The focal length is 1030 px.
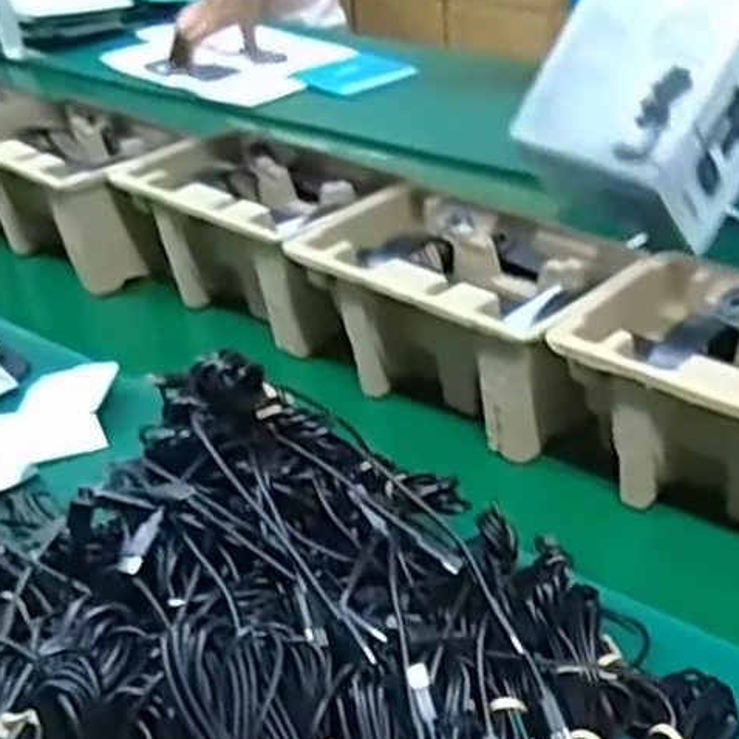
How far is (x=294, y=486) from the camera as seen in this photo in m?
0.465

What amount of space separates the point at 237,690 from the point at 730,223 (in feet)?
2.496

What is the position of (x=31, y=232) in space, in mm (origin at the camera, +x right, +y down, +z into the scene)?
(-316, -121, 1040)

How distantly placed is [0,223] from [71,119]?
121 mm

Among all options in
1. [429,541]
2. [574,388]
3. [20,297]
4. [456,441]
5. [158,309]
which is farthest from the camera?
[20,297]

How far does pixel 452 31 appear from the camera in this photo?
7.583 ft

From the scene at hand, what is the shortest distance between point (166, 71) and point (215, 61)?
74mm

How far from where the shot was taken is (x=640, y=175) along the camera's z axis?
81.4 centimetres

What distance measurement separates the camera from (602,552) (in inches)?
25.72

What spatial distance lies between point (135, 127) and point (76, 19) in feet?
2.580

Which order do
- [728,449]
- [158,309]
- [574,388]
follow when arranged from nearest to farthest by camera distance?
[728,449] < [574,388] < [158,309]

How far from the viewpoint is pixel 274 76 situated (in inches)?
57.80

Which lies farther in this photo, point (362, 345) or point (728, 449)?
point (362, 345)

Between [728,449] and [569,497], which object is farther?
[569,497]

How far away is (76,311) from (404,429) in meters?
0.421

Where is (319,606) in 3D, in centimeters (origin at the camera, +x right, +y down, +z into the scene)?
(-2.0, 9.4, 39.8)

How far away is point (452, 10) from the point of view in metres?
2.277

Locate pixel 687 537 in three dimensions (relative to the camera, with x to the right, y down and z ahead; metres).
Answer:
(0.200, 0.105, 0.630)

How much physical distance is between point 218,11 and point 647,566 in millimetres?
1024

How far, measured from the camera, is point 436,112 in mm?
1309

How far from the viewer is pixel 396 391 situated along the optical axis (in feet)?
2.574

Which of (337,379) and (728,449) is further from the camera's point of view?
(337,379)

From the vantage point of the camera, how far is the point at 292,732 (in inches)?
14.58
